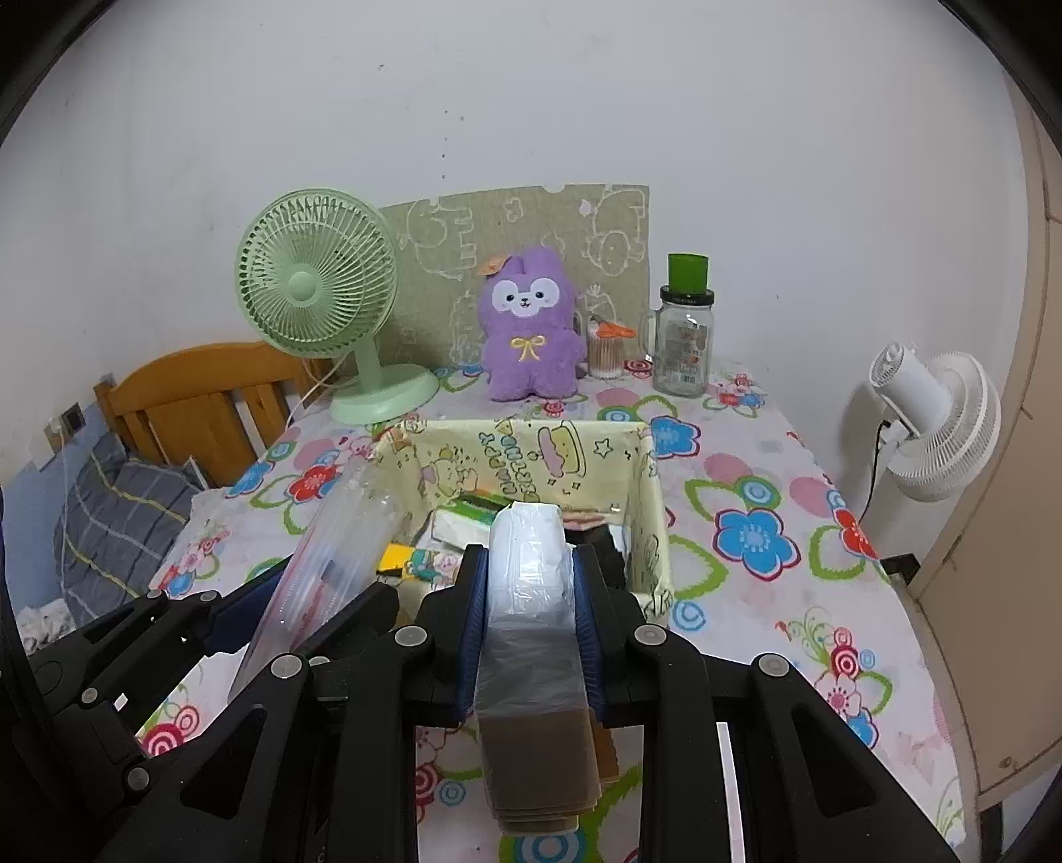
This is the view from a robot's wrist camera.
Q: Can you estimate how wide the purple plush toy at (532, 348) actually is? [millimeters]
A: 123 millimeters
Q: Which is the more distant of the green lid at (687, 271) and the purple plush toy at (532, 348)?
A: The purple plush toy
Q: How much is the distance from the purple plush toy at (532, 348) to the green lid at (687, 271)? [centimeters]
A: 22.1 centimeters
